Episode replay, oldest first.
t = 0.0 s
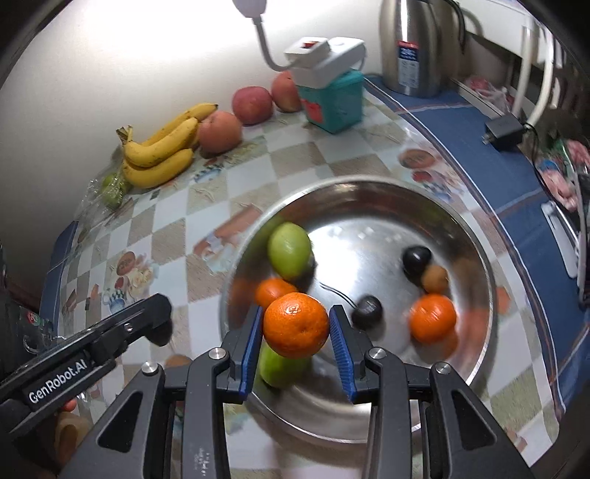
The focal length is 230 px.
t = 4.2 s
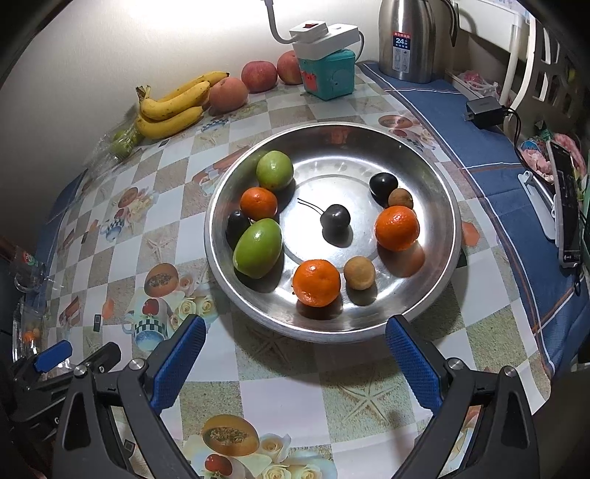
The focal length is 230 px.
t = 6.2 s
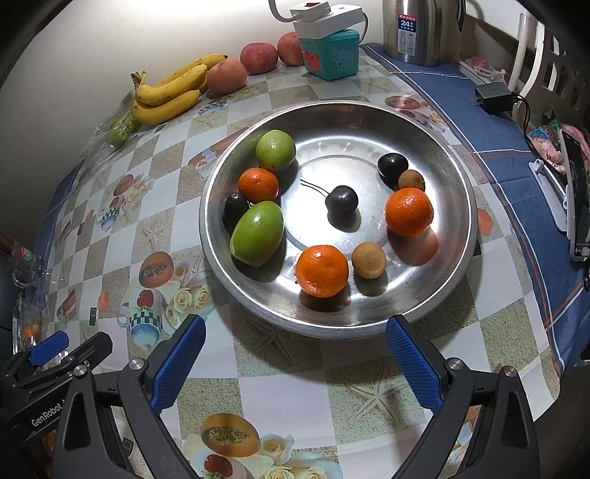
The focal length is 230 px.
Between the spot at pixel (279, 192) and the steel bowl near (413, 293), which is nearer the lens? steel bowl near (413, 293)
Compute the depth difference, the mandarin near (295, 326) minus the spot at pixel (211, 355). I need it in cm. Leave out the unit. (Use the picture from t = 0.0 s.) 3.3
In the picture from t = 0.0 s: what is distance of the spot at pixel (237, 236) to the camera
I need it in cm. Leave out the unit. 25.1
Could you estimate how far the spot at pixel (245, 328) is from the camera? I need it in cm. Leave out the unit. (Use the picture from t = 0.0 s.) 9.9
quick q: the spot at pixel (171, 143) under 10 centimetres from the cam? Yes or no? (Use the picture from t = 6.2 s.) No.
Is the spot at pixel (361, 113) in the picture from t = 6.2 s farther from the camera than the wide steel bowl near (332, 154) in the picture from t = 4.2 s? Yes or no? No.
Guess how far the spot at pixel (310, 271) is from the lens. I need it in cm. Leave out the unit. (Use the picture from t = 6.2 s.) 14.8
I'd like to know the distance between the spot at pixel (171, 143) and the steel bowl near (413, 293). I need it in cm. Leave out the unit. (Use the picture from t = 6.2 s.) 37.3
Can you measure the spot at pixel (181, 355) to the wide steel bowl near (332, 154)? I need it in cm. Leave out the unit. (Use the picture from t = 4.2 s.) 25.0
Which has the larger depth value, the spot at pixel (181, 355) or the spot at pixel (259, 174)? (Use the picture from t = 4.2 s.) spot at pixel (259, 174)
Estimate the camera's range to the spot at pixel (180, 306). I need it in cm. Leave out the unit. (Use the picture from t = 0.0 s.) 23.0
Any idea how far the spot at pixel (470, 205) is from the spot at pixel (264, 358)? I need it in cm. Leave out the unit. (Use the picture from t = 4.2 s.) 26.3
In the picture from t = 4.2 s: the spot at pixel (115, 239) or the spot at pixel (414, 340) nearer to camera spot at pixel (414, 340)
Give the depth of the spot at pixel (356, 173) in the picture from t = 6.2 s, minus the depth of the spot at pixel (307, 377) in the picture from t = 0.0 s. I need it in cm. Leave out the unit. 3.4
